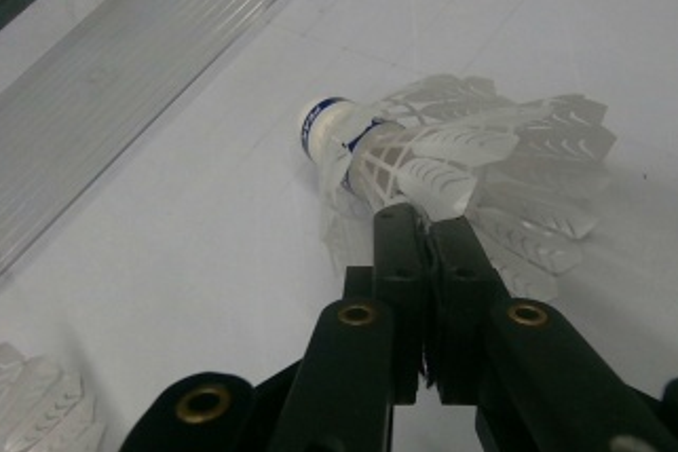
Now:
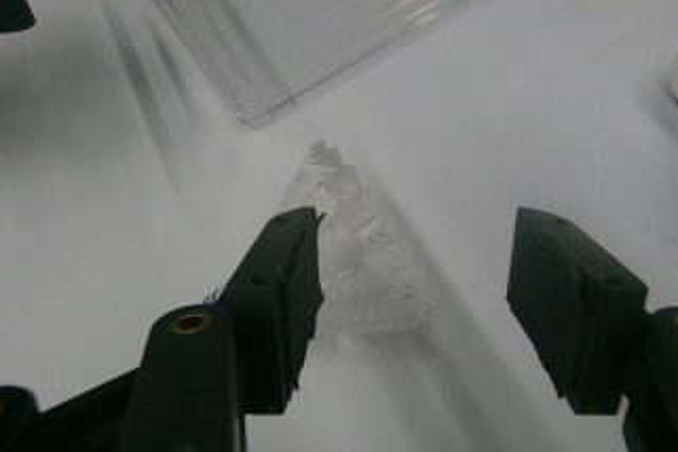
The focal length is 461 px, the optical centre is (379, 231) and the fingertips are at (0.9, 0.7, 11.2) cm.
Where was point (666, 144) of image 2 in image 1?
[316, 210]
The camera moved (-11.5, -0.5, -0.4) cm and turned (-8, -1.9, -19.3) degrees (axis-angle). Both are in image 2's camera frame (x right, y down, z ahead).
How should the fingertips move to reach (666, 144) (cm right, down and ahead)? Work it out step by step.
In image 1: (316, 210)
Lens distortion: small
Without the rotation = (316, 210) rotated by (8, 1.9, 19.3) degrees = (352, 129)
Parallax in x = 352 - 666 = -314 px
Pixels from centre = 352 - 379 = -27 px
Depth = (focal length · move right - pixels from centre · move ahead) / parallax = (461 · (-11.5) - (-27) · (-0.4)) / (-314) = (-5301.5 - 10.8) / (-314) = -5312.3 / (-314) = 16.9 cm
Right of the camera = (x - centre x) · depth / focal length = (666 - 379) · 16.9 / 461 = 10.5 cm
Down from the camera = (y - centre y) · depth / focal length = (144 - 231) · 16.9 / 461 = -3.2 cm
From the fingertips = (right, down, depth) - fingertips = (10.5, -3.2, 16.9) - (0.9, 0.7, 11.2) = (9.6, -3.9, 5.7) cm
If I closed now, would that point be between the fingertips? no
